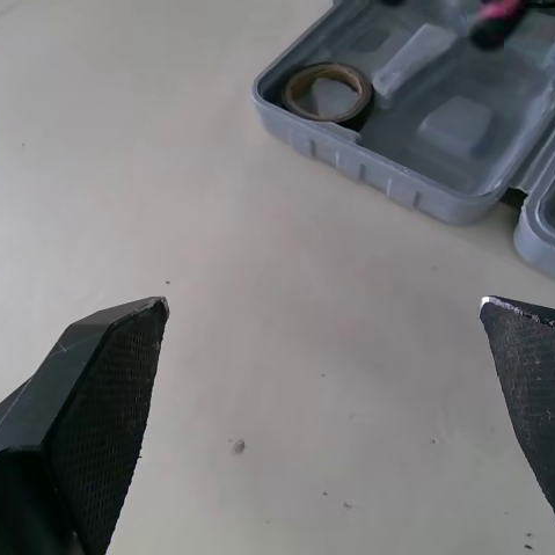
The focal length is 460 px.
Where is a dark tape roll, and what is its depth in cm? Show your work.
Pixel: (347, 74)
Edge pixels: (286, 82), (372, 102)
Span in the image = √((372 − 286)² + (102 − 82)²) = 88 px
Real span ≈ 4.1 cm
Depth = focal length × real span / span in the image = 460 × 4.1 / 88 = 21.4 cm
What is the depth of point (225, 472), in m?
0.15
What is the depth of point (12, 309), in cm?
18.0
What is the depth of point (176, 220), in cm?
19.3
